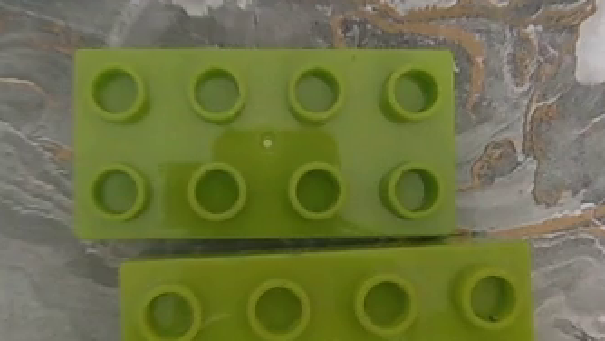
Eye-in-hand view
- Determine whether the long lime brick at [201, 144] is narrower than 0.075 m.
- Yes
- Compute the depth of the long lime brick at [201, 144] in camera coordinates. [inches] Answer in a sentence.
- The depth of the long lime brick at [201, 144] is 4.6 in.
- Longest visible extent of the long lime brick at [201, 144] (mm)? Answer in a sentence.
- The overall length of the long lime brick at [201, 144] works out to 62 mm.
